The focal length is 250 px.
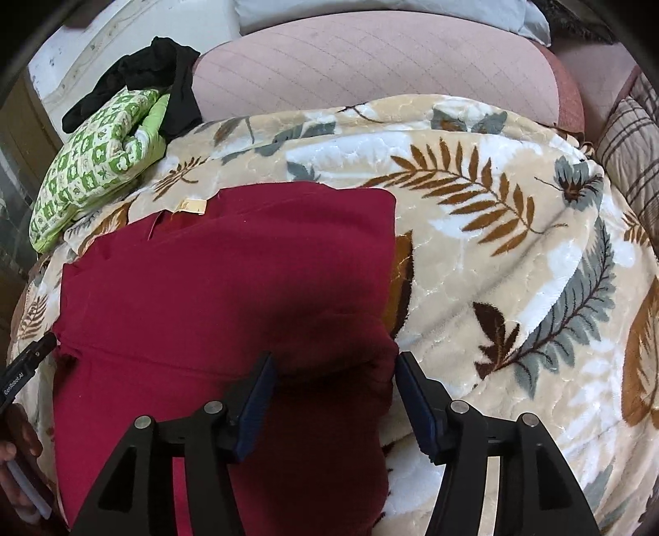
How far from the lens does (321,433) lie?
120 mm

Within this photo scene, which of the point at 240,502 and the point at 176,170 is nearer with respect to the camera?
the point at 240,502

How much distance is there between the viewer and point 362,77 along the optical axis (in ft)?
0.861

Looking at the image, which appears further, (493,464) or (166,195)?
(166,195)

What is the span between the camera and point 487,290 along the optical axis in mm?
148

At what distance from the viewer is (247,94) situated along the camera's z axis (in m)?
0.296

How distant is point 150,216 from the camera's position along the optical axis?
25.3 centimetres

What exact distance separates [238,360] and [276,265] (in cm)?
6.6

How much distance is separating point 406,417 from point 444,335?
5.3cm

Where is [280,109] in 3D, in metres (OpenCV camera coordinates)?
(-0.077, -0.280, 0.309)

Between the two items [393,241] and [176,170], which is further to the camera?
[176,170]

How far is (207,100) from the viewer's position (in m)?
0.302

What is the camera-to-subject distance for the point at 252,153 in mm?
249

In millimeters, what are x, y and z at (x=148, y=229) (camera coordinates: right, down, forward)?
(-218, -76, 240)

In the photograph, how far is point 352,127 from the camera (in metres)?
0.283

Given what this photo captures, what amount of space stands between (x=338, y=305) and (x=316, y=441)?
7.7 centimetres

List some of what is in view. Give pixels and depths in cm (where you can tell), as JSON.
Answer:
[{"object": "pink cushion", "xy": [371, 70]}, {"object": "striped cushion", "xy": [634, 157]}, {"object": "garment", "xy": [214, 289], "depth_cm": 16.7}]

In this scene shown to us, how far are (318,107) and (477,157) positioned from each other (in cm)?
23.6
